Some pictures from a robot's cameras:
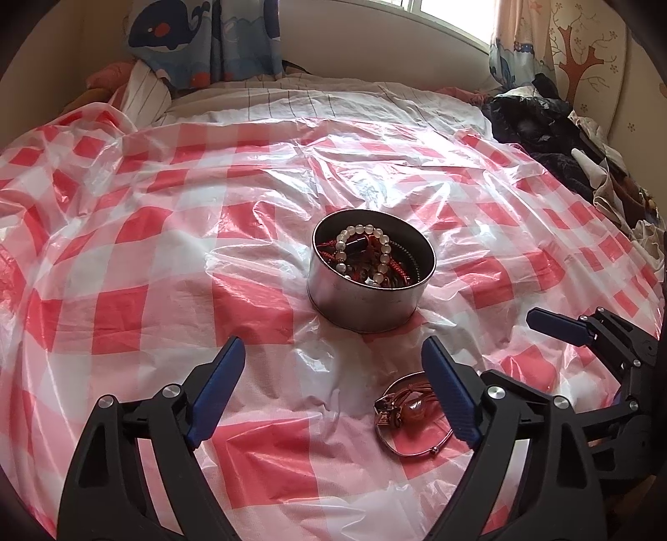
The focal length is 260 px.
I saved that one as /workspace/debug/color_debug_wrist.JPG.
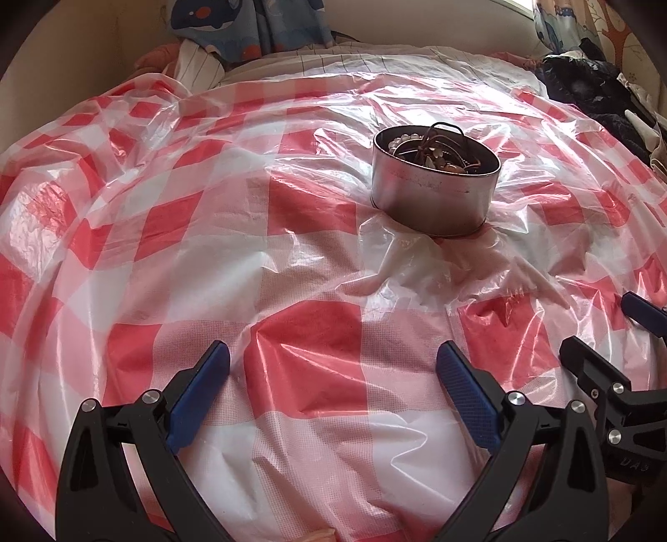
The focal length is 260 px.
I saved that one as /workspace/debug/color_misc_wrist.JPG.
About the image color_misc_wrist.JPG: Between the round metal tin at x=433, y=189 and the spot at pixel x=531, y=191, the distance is 0.125 m.
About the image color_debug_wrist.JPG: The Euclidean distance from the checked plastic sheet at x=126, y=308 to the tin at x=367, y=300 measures 0.178 m.
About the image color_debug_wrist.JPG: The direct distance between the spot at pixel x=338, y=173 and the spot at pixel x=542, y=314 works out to 0.287 m.
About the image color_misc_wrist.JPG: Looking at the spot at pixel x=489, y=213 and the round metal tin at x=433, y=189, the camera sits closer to the round metal tin at x=433, y=189.
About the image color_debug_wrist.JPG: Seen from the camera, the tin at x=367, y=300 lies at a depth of 0.164 m.
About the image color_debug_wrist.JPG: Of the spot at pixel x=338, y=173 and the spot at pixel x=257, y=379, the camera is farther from the spot at pixel x=338, y=173.
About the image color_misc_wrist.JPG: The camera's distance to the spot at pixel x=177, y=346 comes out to 0.111 m.
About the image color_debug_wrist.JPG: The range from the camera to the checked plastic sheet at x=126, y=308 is 0.145 m.
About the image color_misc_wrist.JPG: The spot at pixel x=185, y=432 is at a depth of 0.061 m.
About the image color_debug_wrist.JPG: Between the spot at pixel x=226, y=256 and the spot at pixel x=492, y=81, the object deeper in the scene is the spot at pixel x=492, y=81.
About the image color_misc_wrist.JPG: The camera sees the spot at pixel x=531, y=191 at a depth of 0.171 m.
